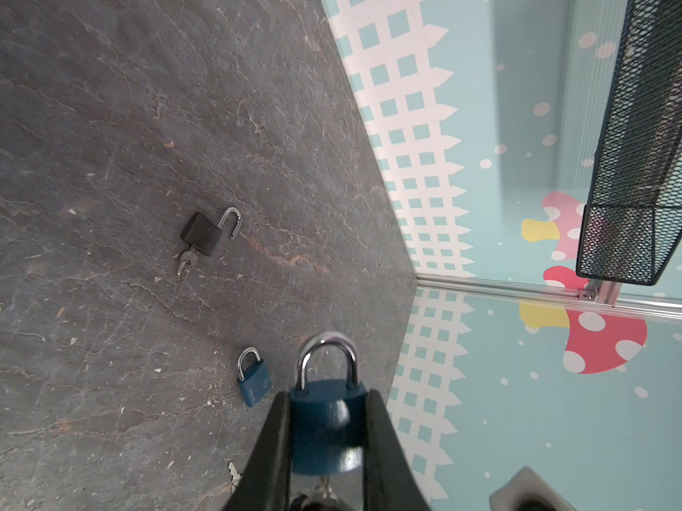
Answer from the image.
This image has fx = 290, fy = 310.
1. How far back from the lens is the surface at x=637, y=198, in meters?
0.485 meters
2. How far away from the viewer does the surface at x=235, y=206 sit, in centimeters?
30.6 centimeters
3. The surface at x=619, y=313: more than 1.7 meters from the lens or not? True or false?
false
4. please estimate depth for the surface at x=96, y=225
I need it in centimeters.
20.1 centimeters
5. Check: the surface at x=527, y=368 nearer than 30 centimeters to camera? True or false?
false
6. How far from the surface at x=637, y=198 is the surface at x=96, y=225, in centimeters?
71.6 centimeters
